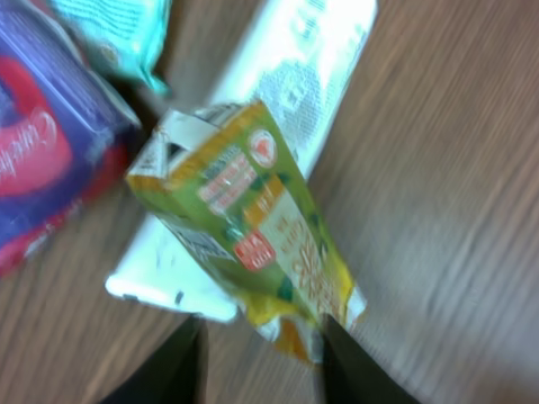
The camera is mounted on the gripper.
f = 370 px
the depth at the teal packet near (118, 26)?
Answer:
Looks like 168 millimetres.
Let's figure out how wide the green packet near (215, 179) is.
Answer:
57 millimetres wide.
